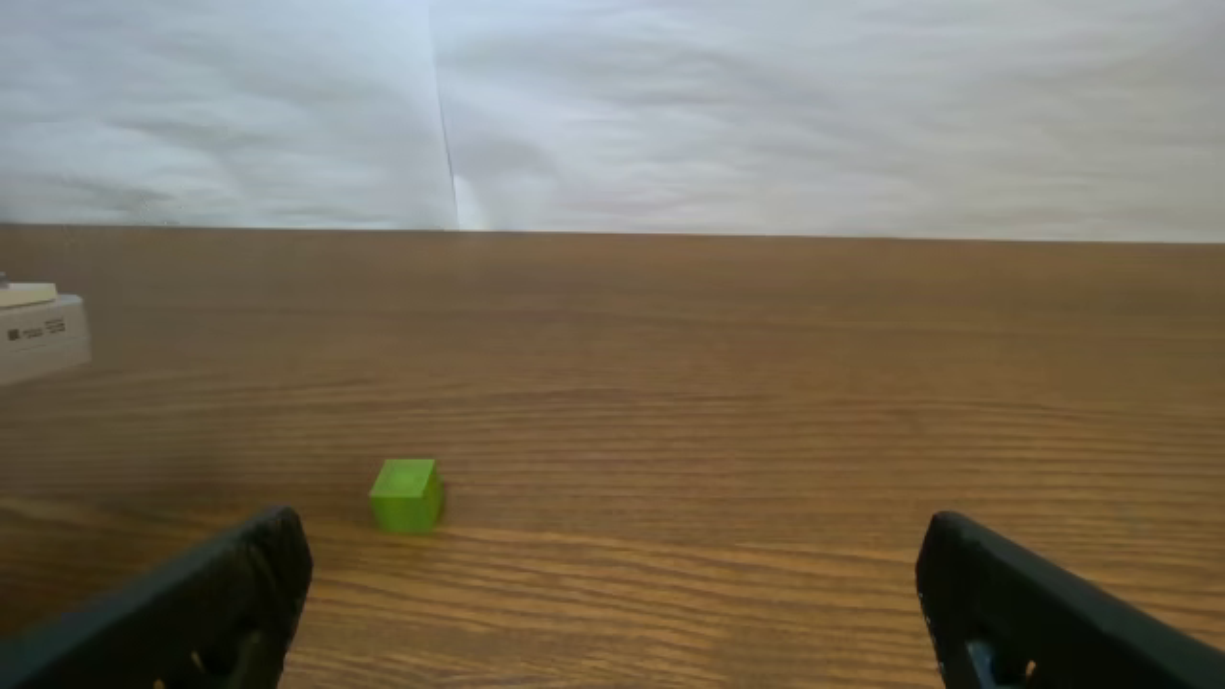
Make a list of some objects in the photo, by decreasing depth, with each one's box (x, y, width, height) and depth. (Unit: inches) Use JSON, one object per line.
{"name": "green cube", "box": [369, 459, 73, 73], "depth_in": 12.0}
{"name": "white box", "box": [0, 295, 92, 90], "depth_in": 8.3}

